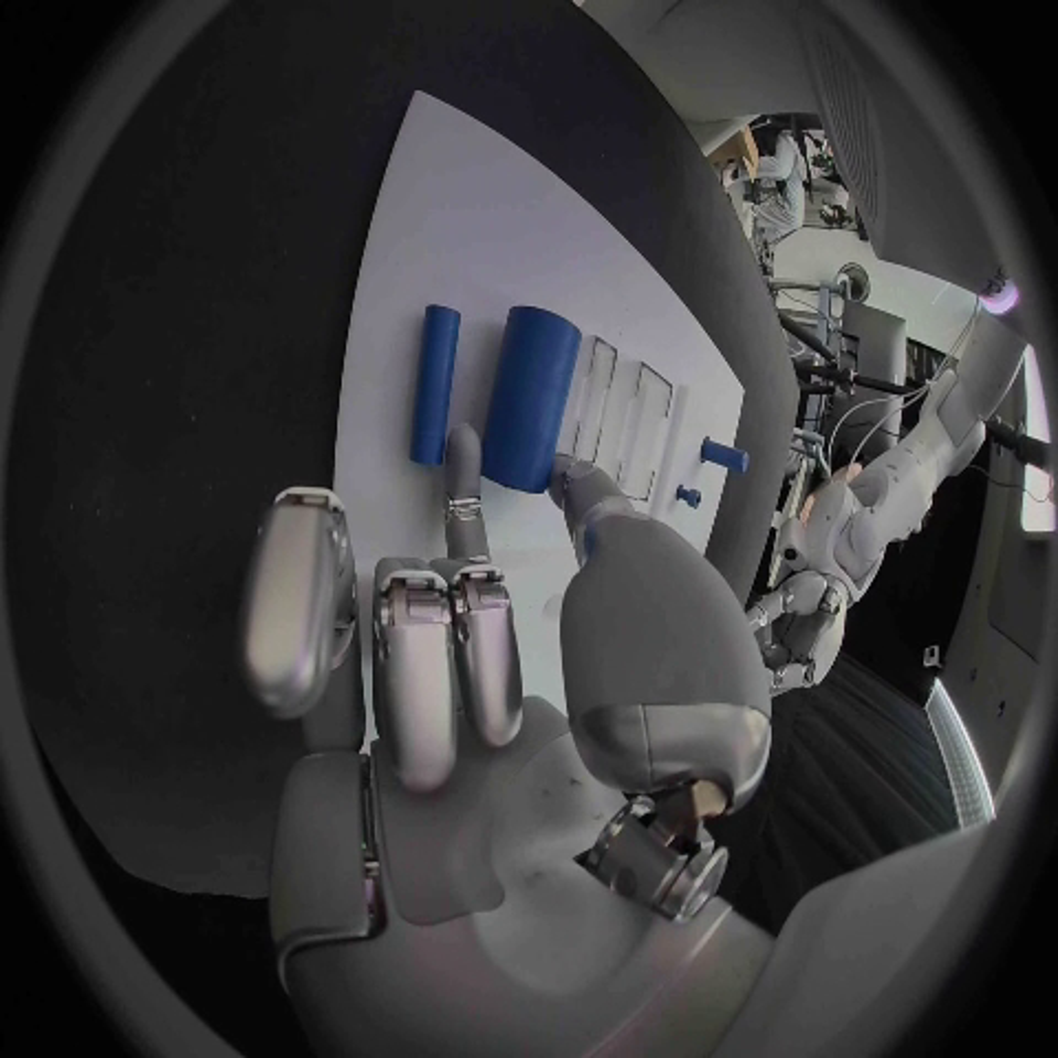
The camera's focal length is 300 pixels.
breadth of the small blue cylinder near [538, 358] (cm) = 2.9
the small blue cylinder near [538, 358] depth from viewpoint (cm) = 11.0
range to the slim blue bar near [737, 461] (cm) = 21.6
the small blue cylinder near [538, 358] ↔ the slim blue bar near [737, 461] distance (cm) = 20.9
